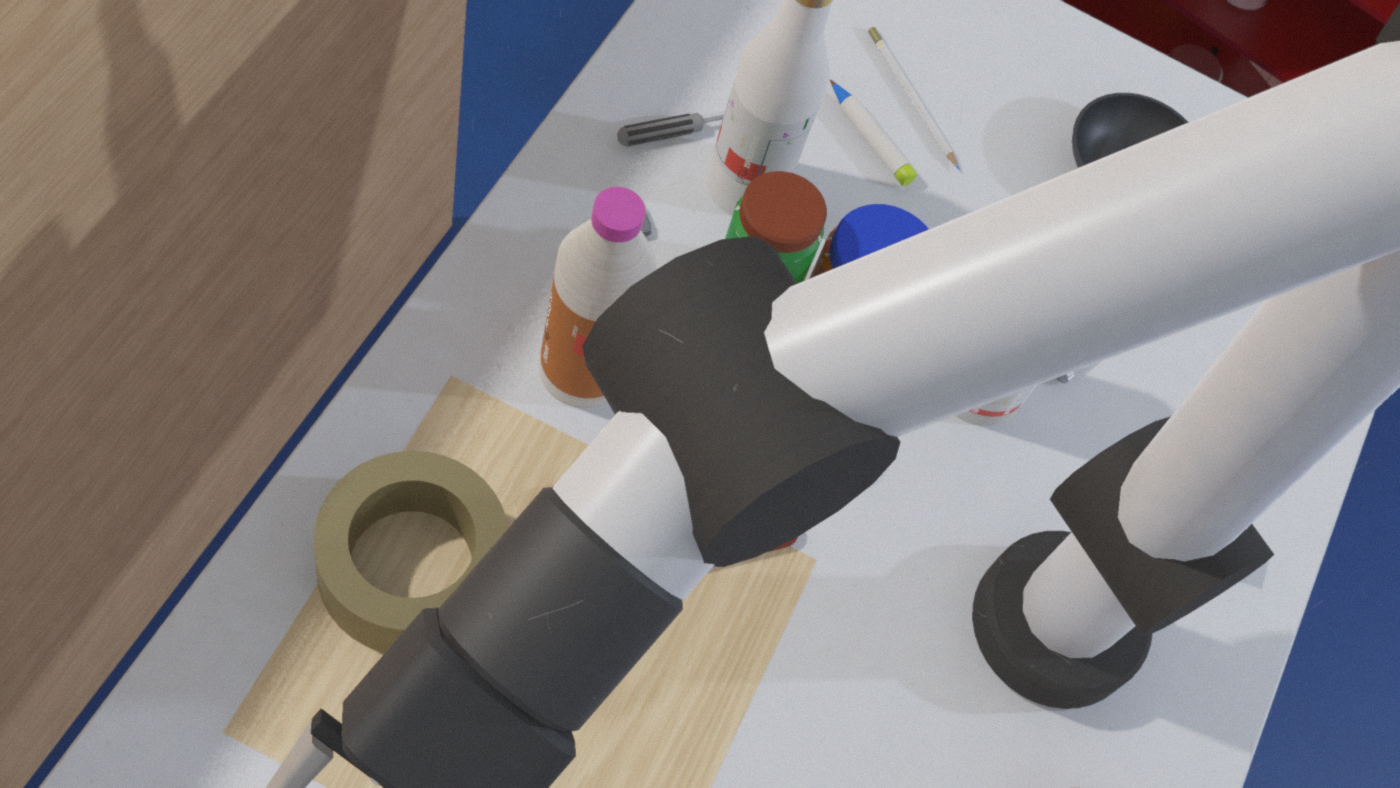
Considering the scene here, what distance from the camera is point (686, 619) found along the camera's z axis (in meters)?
1.047

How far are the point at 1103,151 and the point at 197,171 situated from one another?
731 millimetres

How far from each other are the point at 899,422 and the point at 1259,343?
21.0 cm

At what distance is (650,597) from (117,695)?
501mm

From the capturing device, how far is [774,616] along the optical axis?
3.472 feet

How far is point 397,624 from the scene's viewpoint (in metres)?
0.964

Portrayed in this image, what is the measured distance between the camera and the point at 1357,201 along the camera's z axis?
1.726 ft

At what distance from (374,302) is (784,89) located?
3.371ft

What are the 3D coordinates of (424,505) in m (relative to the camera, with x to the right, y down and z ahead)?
(-0.174, 0.070, 1.041)

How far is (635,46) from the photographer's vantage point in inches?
49.30

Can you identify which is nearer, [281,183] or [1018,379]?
[1018,379]

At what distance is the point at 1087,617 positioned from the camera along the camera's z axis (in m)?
0.989

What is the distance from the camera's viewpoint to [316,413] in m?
1.974

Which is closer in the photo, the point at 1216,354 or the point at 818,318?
the point at 818,318

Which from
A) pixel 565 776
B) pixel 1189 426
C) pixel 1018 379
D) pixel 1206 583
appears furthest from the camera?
pixel 565 776

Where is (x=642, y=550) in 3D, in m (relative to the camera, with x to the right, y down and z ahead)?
(-0.021, 0.056, 0.594)

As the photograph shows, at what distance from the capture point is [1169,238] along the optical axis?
1.779 feet

